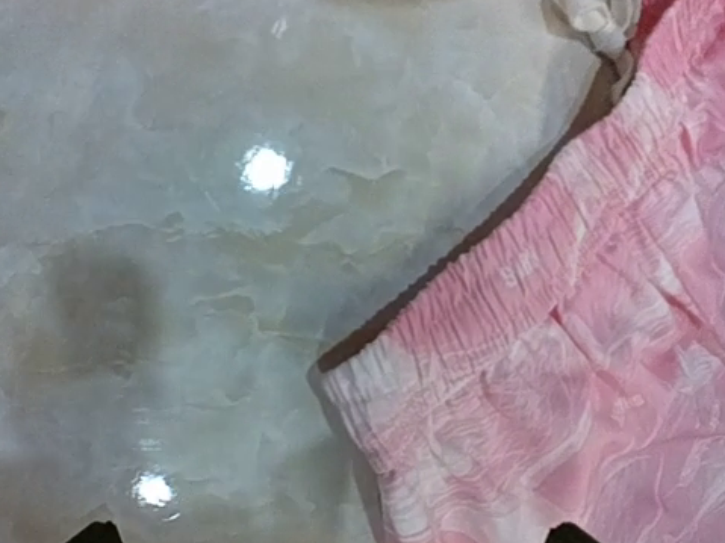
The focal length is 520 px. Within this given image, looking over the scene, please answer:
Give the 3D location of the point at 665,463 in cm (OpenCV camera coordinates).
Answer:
(18.0, 11.0, 25.4)

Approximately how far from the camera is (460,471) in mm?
187

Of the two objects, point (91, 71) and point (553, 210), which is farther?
point (553, 210)

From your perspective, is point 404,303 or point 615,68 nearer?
point 404,303

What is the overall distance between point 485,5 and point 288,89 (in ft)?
0.31

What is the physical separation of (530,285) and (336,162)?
0.08 metres

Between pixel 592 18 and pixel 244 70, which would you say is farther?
pixel 592 18

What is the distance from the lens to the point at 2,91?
13.9cm

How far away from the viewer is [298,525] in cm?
18.3

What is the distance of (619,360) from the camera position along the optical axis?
20.1 cm

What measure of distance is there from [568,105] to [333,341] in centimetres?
14.6

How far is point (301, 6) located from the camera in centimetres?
17.1

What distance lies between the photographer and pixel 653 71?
0.19 meters

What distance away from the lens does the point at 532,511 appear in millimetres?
194

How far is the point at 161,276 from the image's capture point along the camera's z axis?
16.2cm

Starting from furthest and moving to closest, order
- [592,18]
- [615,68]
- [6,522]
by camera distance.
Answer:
[615,68], [592,18], [6,522]

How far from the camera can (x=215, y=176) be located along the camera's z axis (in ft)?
0.54

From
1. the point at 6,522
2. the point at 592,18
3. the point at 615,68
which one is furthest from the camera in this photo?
the point at 615,68

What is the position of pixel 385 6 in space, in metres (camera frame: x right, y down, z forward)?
(0.010, -0.102, 0.181)

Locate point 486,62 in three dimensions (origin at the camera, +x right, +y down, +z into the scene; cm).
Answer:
(5.2, -8.6, 19.7)

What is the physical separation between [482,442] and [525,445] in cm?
1.9

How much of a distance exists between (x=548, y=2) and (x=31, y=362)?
0.850ft

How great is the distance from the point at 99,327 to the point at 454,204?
0.14 meters
